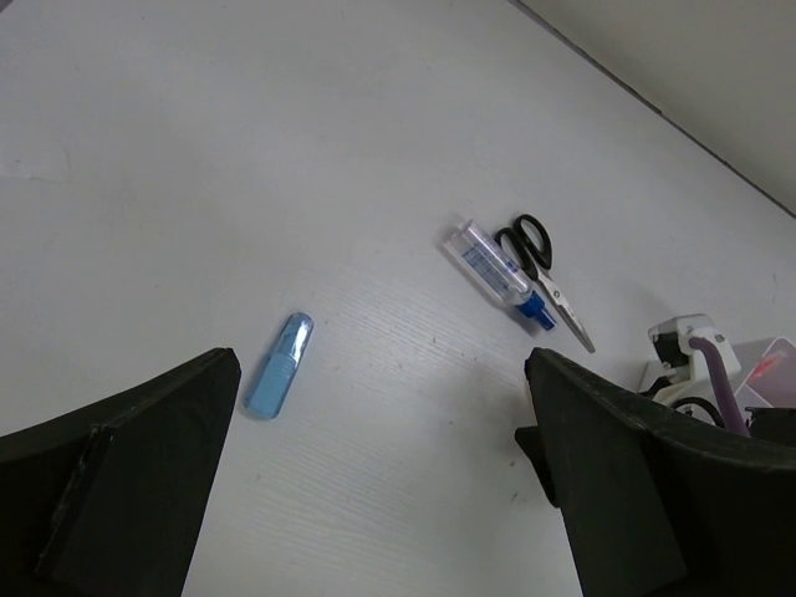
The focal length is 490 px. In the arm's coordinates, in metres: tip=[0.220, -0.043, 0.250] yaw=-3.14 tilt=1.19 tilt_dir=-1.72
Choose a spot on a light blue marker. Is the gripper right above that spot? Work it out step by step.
Light blue marker: at (279, 365)
Spot straight below the gripper: (281, 409)
Gap right in the picture: about -0.005 m
Gap up in the picture: about 0.032 m
Picture right, in the arm's axes = (cos(yaw), sin(yaw)) = (cos(-3.14), sin(-3.14)) = (-1.000, -0.002)
Picture up, in the arm's axes = (-sin(yaw), cos(yaw)) = (0.002, -1.000)
Move = gap right * picture right + gap up * picture up = -0.005 * (-1.000, -0.002) + 0.032 * (0.002, -1.000) = (0.005, -0.032) m
New position = tip + move = (0.220, -0.043) + (0.005, -0.032) = (0.225, -0.075) m
Length of the move = sqrt(0.005^2 + (-0.032)^2) = 0.032 m
Lined up (within 0.02 m)? 0.032 >= 0.02, so no
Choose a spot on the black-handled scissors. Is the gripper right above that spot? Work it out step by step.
Black-handled scissors: at (545, 268)
Spot straight below the gripper: (281, 409)
Gap right in the picture: about 0.252 m
Gap up in the picture: about 0.146 m
Picture right, in the arm's axes = (cos(yaw), sin(yaw)) = (cos(-3.14), sin(-3.14)) = (-1.000, -0.002)
Picture up, in the arm's axes = (-sin(yaw), cos(yaw)) = (0.002, -1.000)
Move = gap right * picture right + gap up * picture up = 0.252 * (-1.000, -0.002) + 0.146 * (0.002, -1.000) = (-0.252, -0.147) m
New position = tip + move = (0.220, -0.043) + (-0.252, -0.147) = (-0.032, -0.190) m
Length of the move = sqrt((-0.252)^2 + (-0.147)^2) = 0.292 m
Lined up (within 0.02 m)? 0.292 >= 0.02, so no
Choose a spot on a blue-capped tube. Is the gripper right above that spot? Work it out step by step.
Blue-capped tube: at (498, 274)
Spot straight below the gripper: (281, 409)
Gap right in the picture: about 0.185 m
Gap up in the picture: about 0.125 m
Picture right, in the arm's axes = (cos(yaw), sin(yaw)) = (cos(-3.14), sin(-3.14)) = (-1.000, -0.002)
Picture up, in the arm's axes = (-sin(yaw), cos(yaw)) = (0.002, -1.000)
Move = gap right * picture right + gap up * picture up = 0.185 * (-1.000, -0.002) + 0.125 * (0.002, -1.000) = (-0.185, -0.125) m
New position = tip + move = (0.220, -0.043) + (-0.185, -0.125) = (0.035, -0.168) m
Length of the move = sqrt((-0.185)^2 + (-0.125)^2) = 0.223 m
Lined up (within 0.02 m)? 0.223 >= 0.02, so no
